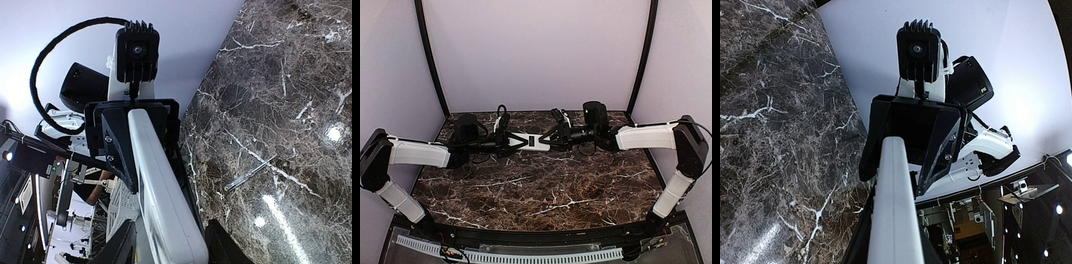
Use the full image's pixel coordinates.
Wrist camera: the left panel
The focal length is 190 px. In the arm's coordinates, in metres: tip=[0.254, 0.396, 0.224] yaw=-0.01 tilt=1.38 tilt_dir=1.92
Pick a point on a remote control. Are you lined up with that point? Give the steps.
Remote control: pixel (159, 192)
Spot straight below the gripper: (171, 228)
Gap right in the picture ~ 0.018 m (measured in the arm's xy plane; from this camera angle, the point appears left of the landing spot)
Gap up in the picture ~ 0.011 m
Picture right, in the arm's axes = (cos(yaw), sin(yaw)) = (cos(-0.01), sin(-0.01)) = (1.000, -0.010)
Picture up, in the arm's axes = (-sin(yaw), cos(yaw)) = (0.010, 1.000)
Move = gap right * picture right + gap up * picture up = 0.018 * (1.000, -0.010) + 0.011 * (0.010, 1.000) = (0.018, 0.011) m
Target = tip + move = (0.254, 0.396) + (0.018, 0.011) = (0.272, 0.407) m
Length of the move = sqrt(0.018**2 + 0.011**2) = 0.021 m
Lined up (within 0.02 m)? 0.021 >= 0.02, so no
